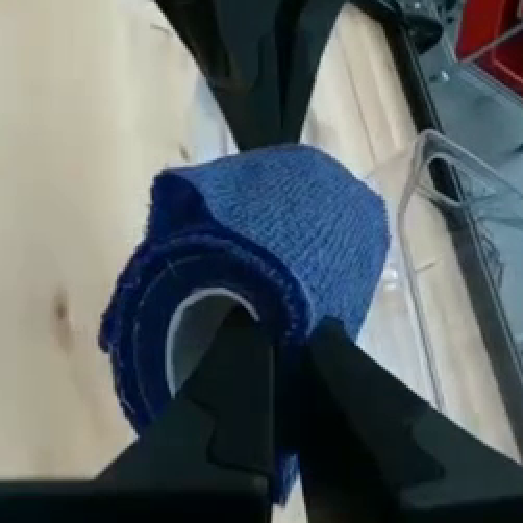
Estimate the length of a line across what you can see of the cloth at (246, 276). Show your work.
True size ~ 5.5 cm
Endpoints: (105, 312), (388, 241)
Apparent size = sqrt((388 - 105)**2 + (312 - 241)**2) = 292 px
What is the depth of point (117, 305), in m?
0.12
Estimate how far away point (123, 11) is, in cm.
42.4
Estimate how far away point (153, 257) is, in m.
0.11
